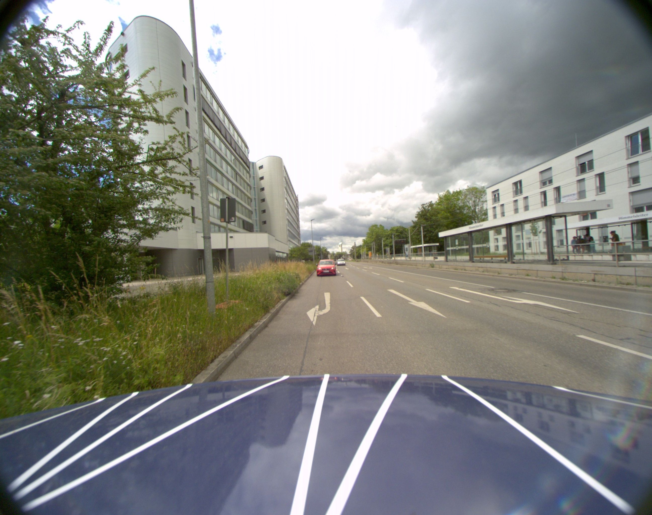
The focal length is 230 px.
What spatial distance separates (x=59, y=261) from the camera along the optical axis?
14.8 ft

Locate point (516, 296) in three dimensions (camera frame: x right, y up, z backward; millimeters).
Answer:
(6391, -1230, -7750)

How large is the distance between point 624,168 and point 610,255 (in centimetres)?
2844

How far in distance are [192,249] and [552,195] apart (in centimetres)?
5066

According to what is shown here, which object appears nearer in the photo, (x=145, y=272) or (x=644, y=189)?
(x=145, y=272)

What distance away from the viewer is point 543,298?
731 cm

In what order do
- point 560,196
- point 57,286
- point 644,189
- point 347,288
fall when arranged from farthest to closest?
point 560,196, point 644,189, point 347,288, point 57,286

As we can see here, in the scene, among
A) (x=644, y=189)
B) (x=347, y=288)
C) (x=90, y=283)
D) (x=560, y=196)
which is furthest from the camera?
(x=560, y=196)

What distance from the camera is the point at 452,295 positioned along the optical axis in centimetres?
844

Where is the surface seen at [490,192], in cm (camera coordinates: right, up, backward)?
(3198, 1310, -4476)

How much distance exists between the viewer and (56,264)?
4442 millimetres

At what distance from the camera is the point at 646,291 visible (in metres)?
7.22

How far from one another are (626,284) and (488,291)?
435 centimetres

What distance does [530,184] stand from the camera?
36.0 meters

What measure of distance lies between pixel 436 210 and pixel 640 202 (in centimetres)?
3200

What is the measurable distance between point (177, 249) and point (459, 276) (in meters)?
30.6

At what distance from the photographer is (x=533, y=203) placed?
35.8 meters

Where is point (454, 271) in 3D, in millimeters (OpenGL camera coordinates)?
(9993, -922, -17972)

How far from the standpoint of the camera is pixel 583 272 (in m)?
9.41

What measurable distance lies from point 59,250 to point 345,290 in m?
8.90

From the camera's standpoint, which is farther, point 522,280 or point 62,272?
point 522,280

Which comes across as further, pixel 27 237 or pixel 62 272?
pixel 62 272

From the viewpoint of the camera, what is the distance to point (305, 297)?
10.1 metres
